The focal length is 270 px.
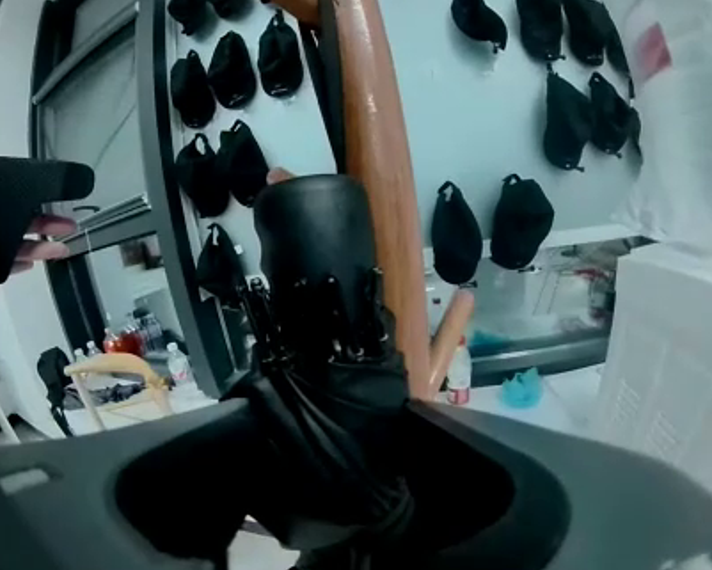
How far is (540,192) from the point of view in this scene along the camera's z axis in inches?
23.95

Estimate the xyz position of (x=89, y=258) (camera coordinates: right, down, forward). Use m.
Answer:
(-1.466, -0.129, 1.075)

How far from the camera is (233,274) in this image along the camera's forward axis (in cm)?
78.5

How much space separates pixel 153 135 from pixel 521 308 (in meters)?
1.35

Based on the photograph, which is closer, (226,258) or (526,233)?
(526,233)

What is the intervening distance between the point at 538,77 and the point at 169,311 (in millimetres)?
1767

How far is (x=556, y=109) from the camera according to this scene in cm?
54.9

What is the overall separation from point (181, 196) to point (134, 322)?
0.90 meters

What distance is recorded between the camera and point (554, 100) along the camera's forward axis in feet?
1.79

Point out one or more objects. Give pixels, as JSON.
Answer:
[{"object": "umbrella", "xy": [324, 402]}]

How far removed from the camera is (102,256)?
3.595 ft

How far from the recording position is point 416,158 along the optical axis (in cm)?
67.5

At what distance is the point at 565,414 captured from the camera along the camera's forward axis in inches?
23.73

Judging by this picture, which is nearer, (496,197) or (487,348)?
(496,197)

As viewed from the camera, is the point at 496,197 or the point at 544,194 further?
the point at 496,197

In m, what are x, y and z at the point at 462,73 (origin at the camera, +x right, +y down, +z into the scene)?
(0.303, -0.569, 0.591)

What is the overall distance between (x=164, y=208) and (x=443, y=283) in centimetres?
90.3

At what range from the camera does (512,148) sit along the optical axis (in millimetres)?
637
